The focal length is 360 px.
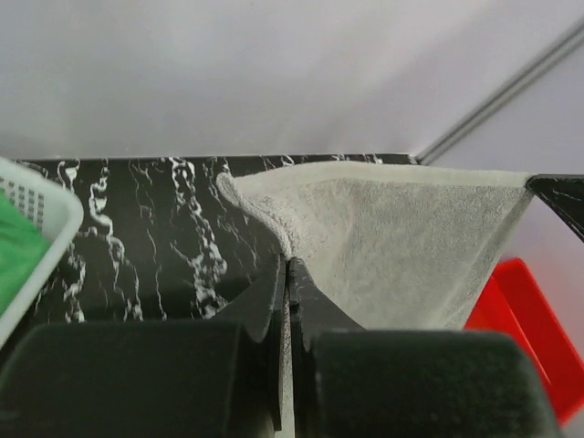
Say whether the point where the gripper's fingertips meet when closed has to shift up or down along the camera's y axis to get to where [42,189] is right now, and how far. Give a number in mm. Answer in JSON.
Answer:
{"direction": "up", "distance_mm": 56}

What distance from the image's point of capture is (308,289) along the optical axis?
0.344ft

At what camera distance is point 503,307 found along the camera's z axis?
0.80 m

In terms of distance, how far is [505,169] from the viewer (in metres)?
0.80

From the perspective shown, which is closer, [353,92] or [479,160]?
[353,92]

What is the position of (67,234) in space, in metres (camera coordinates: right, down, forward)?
(-0.239, 0.013, 0.373)

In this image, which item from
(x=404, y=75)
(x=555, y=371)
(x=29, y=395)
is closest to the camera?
(x=29, y=395)

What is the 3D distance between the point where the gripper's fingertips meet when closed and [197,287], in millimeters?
400

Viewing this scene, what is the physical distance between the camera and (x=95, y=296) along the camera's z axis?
45.3 cm

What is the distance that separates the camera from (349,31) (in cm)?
48.0

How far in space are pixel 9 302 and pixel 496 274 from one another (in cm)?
88.4

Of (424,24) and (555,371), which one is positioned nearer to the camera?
(424,24)

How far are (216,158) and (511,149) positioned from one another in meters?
0.64

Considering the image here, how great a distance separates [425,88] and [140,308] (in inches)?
24.28

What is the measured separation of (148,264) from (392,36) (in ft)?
1.58

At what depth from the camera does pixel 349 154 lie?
81.4 cm

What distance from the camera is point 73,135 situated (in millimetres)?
488

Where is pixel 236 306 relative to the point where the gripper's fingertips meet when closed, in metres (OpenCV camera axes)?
(-0.013, 0.002, -0.058)

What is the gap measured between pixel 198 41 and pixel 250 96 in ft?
0.42

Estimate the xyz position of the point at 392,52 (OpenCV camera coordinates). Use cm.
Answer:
(15.4, -26.3, 54.7)

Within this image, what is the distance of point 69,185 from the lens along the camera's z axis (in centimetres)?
50.2

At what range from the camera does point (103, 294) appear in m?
0.46

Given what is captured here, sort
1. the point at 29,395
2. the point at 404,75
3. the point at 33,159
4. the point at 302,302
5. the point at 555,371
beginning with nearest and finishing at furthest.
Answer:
the point at 29,395
the point at 302,302
the point at 33,159
the point at 404,75
the point at 555,371

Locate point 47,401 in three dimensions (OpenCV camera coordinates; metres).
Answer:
(-0.021, 0.015, 0.030)

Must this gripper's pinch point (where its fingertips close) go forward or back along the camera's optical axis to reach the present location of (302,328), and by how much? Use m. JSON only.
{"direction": "back", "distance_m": 0.072}

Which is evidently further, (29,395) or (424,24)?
(424,24)

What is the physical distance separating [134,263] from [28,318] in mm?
133
